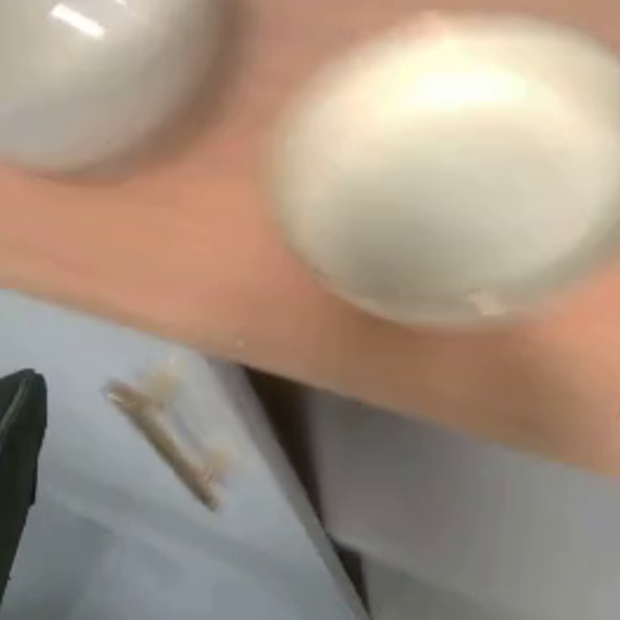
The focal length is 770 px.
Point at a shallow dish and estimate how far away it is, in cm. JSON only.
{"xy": [468, 160], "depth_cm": 32.2}
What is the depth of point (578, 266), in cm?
28.6
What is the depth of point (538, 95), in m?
0.32
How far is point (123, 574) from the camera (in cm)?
111.2
